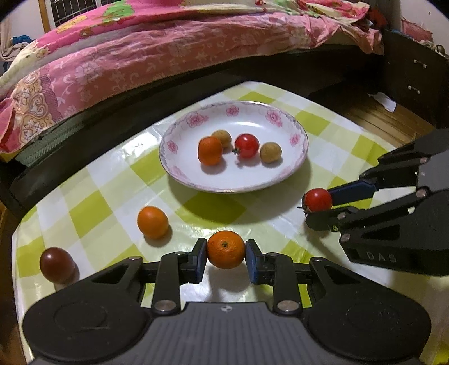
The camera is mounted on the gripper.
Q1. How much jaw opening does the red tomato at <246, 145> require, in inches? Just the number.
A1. 1.2

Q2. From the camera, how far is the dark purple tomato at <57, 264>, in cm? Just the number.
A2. 14.8

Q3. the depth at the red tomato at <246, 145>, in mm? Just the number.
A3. 241

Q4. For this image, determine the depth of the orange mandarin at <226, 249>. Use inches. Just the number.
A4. 5.5

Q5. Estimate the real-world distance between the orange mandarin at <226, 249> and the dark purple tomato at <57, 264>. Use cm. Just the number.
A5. 17.1

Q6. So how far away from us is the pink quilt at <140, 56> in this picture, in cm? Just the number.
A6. 26.5

